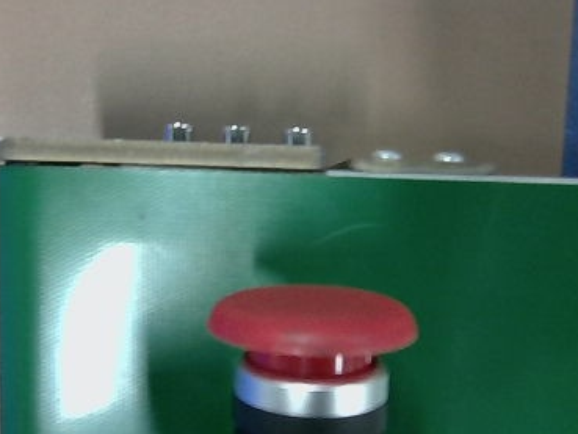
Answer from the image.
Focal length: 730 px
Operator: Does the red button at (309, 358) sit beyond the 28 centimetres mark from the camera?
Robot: no
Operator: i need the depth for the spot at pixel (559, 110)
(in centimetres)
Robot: approx. 23.6 centimetres
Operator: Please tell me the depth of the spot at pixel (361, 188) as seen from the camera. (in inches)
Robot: approx. 6.7 inches
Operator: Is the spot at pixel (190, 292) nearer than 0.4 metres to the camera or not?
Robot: yes
